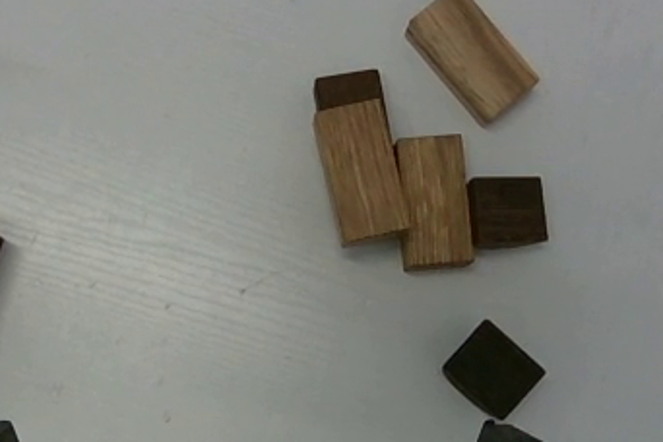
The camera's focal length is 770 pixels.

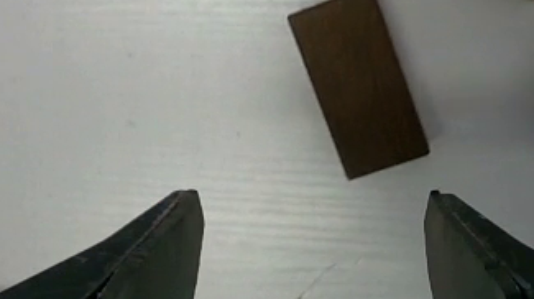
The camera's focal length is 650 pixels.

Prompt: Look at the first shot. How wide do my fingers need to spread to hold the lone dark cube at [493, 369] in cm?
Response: Approximately 3.6 cm.

